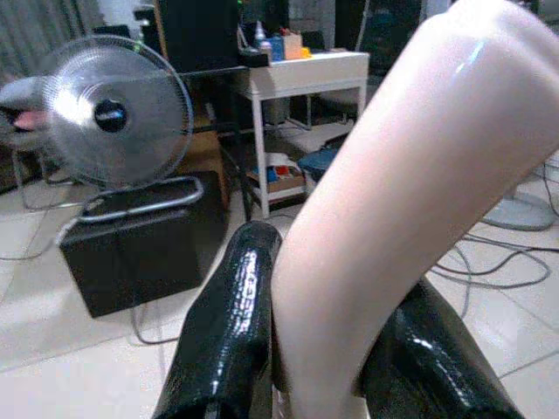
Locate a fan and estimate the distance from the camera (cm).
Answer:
(112, 113), 96.3 cm

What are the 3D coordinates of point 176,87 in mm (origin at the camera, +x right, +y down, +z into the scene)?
(-293, -335, 1000)

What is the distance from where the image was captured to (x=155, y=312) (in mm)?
1076

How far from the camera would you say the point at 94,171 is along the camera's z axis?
99.2 cm

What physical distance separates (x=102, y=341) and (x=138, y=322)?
10.4 centimetres

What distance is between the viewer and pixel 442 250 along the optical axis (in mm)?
61

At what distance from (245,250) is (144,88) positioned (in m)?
1.038

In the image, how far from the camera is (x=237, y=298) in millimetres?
60

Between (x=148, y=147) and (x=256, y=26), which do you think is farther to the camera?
(x=256, y=26)

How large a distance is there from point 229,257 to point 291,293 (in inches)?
0.71

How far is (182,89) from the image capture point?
1.003 meters

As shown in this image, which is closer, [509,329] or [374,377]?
[374,377]

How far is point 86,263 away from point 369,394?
42.87 inches

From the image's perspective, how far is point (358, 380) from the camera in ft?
0.217

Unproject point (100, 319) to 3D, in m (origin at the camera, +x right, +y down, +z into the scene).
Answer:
(-0.549, 0.347, 1.071)

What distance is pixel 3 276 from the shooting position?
1282mm

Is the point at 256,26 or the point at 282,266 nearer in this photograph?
the point at 282,266

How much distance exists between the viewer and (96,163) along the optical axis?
0.987 m
